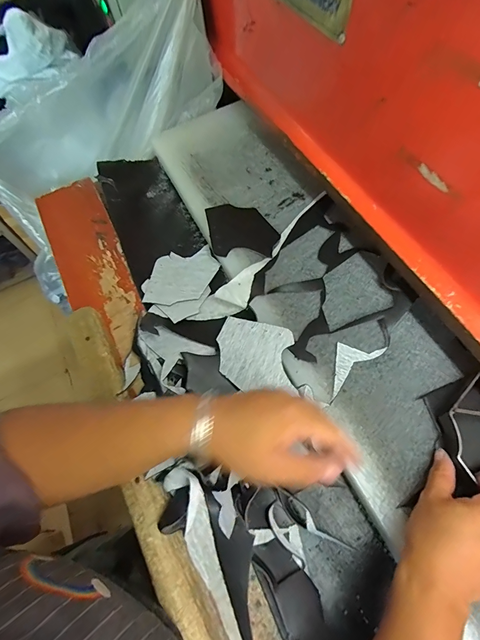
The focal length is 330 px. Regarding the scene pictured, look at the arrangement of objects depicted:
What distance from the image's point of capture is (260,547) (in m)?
0.368

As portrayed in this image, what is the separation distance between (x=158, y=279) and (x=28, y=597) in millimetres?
408

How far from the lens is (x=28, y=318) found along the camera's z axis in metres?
1.499

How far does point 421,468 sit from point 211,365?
27.1 cm

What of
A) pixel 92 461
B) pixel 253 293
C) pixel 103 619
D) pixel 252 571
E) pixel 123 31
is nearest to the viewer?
pixel 103 619

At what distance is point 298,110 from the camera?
49.9 centimetres

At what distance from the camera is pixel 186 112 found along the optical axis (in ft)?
2.163

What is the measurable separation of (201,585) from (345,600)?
0.510ft

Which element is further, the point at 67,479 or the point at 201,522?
the point at 201,522

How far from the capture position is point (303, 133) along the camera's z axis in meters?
0.502

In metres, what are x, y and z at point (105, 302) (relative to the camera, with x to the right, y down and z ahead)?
(-0.209, -0.027, 0.517)

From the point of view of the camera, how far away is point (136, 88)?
2.189ft

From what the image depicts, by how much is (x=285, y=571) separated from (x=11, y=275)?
1726 millimetres

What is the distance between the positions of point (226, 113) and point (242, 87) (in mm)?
66

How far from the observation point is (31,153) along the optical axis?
2.550 feet

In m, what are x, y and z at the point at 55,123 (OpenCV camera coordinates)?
(-0.389, -0.416, 0.704)

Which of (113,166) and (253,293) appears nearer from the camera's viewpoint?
(253,293)

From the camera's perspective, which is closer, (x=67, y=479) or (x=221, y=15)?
(x=67, y=479)

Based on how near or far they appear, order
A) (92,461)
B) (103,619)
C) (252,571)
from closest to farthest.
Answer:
(103,619), (92,461), (252,571)

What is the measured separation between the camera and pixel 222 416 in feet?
0.888

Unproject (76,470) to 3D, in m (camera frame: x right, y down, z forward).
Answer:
(-0.141, 0.129, 0.287)

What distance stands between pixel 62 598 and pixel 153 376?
0.256 m

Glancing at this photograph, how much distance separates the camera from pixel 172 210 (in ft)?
2.009
